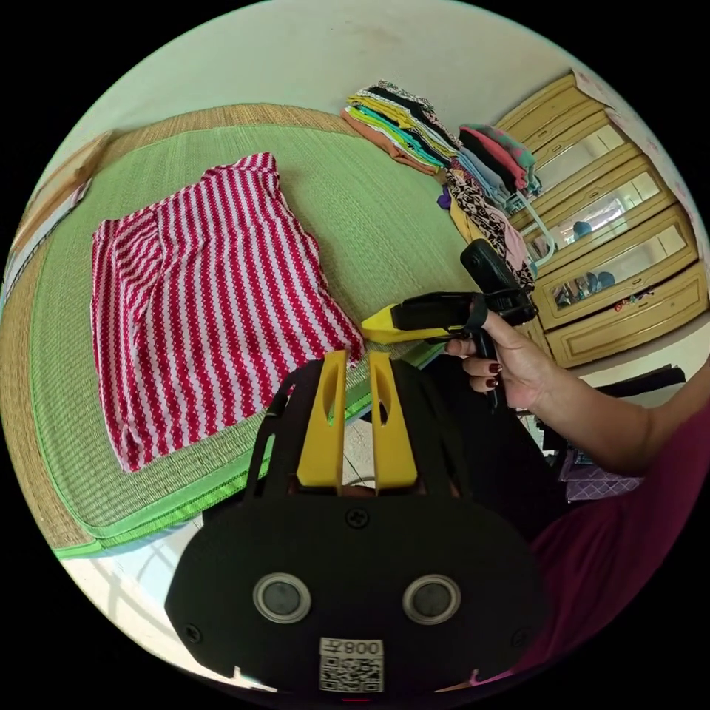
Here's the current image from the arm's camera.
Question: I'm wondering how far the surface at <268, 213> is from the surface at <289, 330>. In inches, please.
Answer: 8.1 in

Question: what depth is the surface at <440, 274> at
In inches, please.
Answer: 18.2 in

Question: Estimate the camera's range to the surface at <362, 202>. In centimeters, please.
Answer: 41.0 cm

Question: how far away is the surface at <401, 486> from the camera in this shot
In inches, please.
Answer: 2.5 in

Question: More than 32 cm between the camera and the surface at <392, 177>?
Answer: Yep

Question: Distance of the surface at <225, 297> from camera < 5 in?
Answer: Nope

